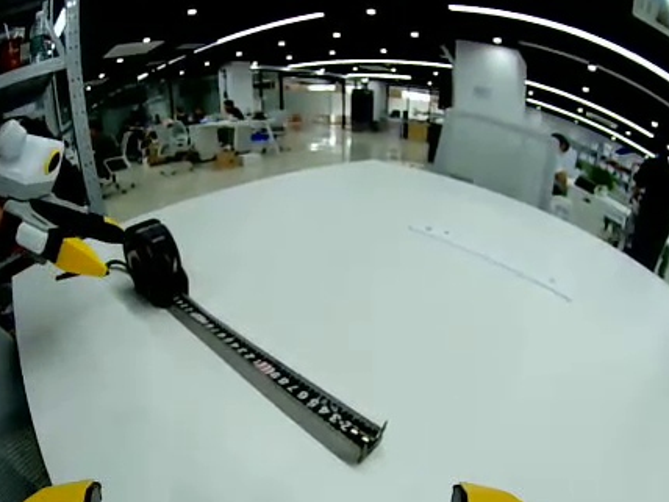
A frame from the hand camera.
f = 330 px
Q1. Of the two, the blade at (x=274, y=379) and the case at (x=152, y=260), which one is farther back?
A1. The case

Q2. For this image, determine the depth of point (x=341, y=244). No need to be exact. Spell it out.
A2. Forty-six centimetres

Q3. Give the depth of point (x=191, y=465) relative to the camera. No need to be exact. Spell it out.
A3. Sixteen centimetres

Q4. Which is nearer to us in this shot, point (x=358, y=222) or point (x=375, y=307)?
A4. Point (x=375, y=307)

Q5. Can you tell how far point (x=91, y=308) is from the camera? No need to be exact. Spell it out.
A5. Thirty-one centimetres

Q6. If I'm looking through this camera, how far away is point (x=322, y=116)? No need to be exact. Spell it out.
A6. Five hundred eighty-five centimetres

